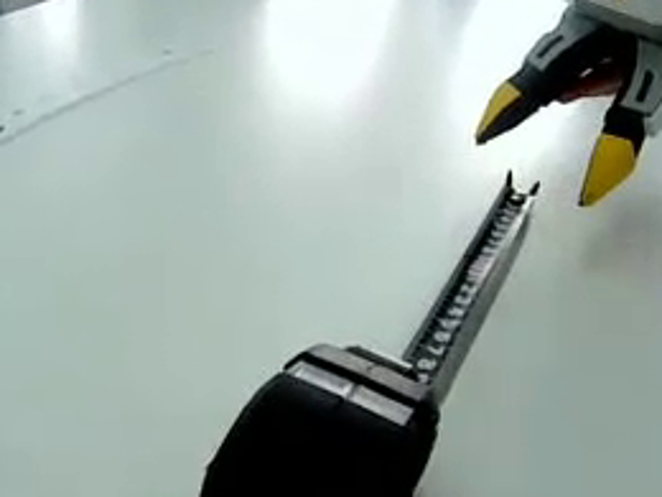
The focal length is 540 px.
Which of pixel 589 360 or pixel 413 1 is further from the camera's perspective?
pixel 413 1

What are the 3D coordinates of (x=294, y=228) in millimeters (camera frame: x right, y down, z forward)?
(-22, -13, 327)

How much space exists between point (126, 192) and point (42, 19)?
749mm

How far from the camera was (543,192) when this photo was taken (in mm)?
408

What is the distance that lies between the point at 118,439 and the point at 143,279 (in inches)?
4.02

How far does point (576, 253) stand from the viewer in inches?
13.38

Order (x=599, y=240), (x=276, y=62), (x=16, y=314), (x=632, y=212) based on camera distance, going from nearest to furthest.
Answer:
(x=16, y=314)
(x=599, y=240)
(x=632, y=212)
(x=276, y=62)

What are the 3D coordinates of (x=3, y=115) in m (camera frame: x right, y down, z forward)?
(-0.325, -0.145, 0.460)

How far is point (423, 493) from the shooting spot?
19.1 cm

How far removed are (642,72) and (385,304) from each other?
0.787 ft

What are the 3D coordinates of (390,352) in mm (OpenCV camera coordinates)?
(28, 49, 251)

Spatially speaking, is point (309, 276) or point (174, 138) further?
point (174, 138)

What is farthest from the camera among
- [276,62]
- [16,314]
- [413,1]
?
[413,1]

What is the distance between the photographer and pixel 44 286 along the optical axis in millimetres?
268

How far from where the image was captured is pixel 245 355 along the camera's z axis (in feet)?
0.80

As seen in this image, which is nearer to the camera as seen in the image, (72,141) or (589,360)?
(589,360)

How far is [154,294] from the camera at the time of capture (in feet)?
0.89

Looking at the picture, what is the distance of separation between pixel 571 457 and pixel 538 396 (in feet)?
0.12

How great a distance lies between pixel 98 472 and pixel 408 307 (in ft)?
0.57

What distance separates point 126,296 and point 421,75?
1.540 ft

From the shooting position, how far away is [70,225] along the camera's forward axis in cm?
31.4

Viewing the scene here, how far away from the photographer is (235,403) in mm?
220

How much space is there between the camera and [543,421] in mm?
224
